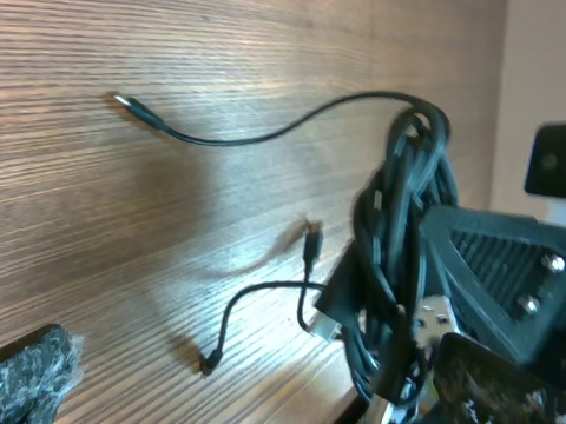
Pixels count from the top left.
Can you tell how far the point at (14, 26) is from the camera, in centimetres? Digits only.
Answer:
15.4
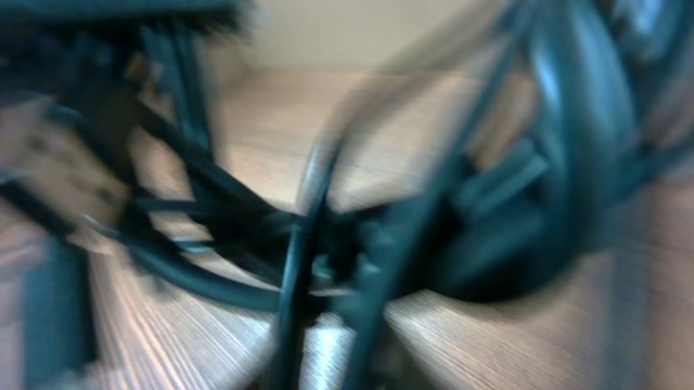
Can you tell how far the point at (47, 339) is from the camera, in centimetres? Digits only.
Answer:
39.1
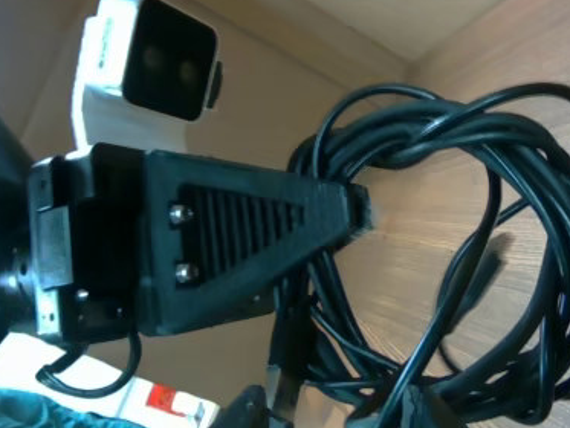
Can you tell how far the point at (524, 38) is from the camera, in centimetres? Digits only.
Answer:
57.6
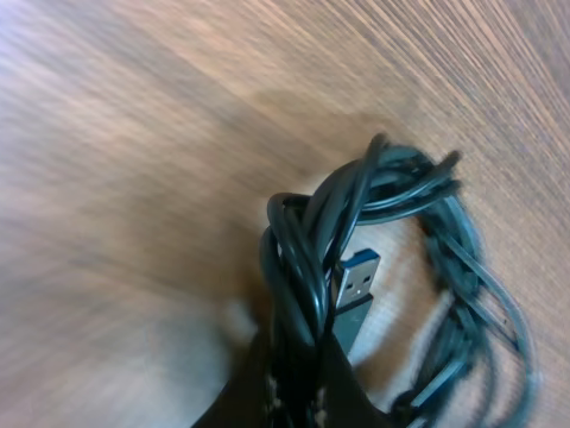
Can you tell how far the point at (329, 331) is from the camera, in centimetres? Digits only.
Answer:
8.9
